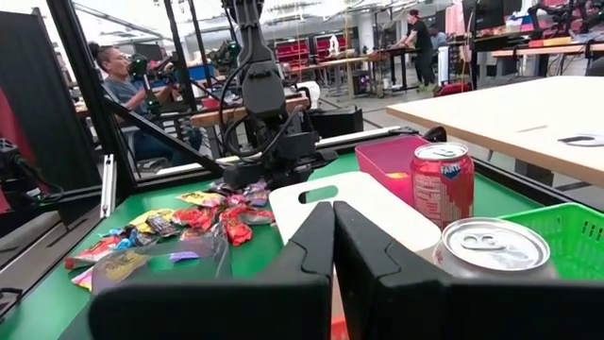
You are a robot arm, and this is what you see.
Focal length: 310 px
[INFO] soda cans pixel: (444, 179)
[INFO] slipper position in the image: Not in the image.
